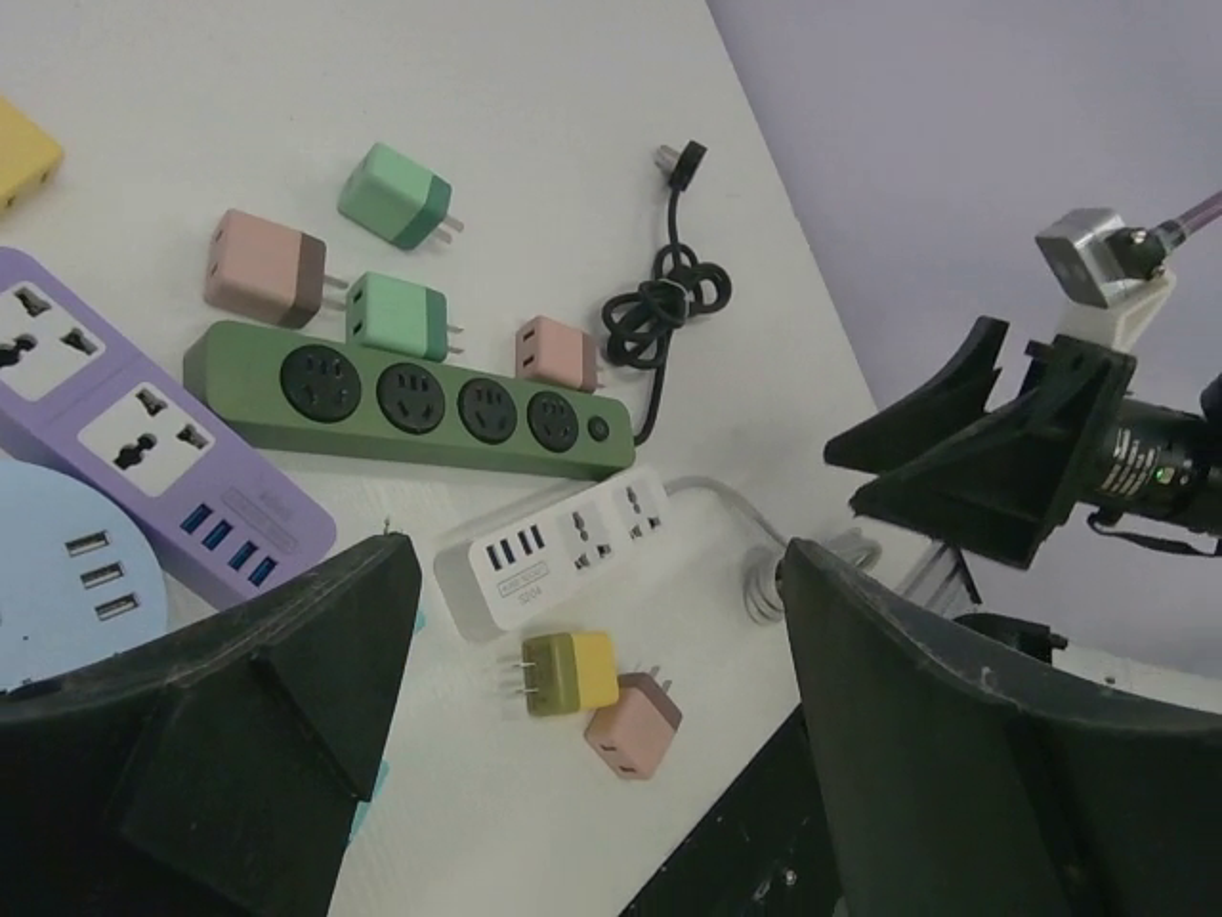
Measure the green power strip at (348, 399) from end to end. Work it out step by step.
Physical size: about 24.8 cm
Opposite edges: (183, 374), (633, 443)
Size in the image = sqrt((633 - 183)^2 + (443 - 374)^2) = 455 px
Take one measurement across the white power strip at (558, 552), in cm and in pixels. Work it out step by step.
Physical size: about 4.7 cm
Opposite edges: (540, 510), (575, 591)
Size in the image = sqrt((575 - 540)^2 + (591 - 510)^2) = 88 px
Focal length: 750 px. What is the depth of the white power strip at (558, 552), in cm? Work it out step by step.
Depth = focal length * physical size / size in the image = 750 * 4.7 / 88 = 40.1 cm
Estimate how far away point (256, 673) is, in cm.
8.6
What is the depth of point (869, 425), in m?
0.419
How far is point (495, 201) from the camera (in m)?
0.486
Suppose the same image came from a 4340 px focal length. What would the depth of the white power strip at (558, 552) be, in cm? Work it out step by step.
Depth = focal length * physical size / size in the image = 4340 * 4.7 / 88 = 231.8 cm
